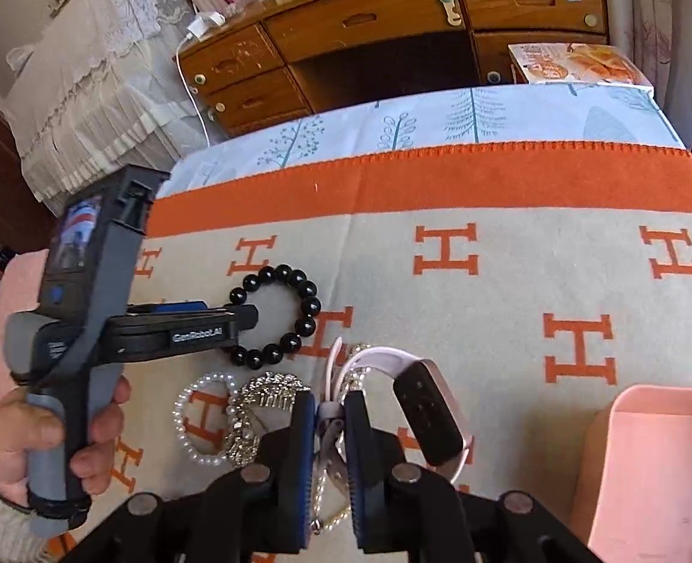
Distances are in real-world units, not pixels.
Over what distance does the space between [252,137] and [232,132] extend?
0.788 meters

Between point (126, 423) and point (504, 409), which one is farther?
point (126, 423)

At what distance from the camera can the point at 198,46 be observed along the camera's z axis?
2.802ft

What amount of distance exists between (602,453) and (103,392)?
0.806 ft

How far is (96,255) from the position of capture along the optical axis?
0.526ft

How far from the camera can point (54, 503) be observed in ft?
0.426

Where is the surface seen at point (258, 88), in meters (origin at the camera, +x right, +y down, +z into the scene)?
(-0.254, -0.585, 0.974)

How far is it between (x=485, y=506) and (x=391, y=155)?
1.025 ft

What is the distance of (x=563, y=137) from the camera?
27.1 cm

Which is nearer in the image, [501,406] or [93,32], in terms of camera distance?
[501,406]

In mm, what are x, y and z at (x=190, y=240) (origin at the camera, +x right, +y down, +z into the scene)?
(-174, -47, 386)

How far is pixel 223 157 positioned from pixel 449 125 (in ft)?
0.999

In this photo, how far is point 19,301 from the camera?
3.112 feet

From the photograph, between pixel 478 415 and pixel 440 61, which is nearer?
pixel 478 415

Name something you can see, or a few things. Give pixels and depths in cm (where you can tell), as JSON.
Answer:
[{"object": "wooden desk", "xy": [386, 30], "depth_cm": 73.4}, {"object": "pink tray", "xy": [686, 492]}, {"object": "rhinestone comb", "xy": [261, 403], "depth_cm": 24.3}, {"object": "pink-white smartwatch", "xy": [421, 407], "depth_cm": 12.5}]

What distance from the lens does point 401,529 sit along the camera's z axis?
64mm

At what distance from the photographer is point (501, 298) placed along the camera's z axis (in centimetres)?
22.1

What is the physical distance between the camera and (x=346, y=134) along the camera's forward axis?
0.383m
